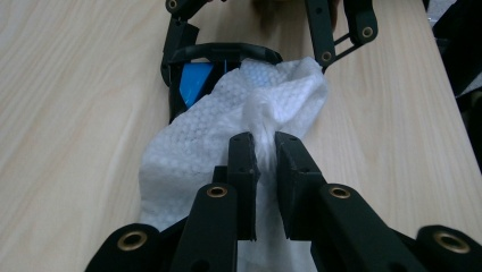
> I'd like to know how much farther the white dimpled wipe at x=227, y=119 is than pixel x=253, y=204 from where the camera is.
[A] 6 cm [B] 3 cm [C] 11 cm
B
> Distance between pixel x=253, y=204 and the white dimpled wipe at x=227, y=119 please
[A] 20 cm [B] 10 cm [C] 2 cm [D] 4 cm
D
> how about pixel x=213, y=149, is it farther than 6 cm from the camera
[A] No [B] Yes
B
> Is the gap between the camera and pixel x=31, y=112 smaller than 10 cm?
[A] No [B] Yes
A
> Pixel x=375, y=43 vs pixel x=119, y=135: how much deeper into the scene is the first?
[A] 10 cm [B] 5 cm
B
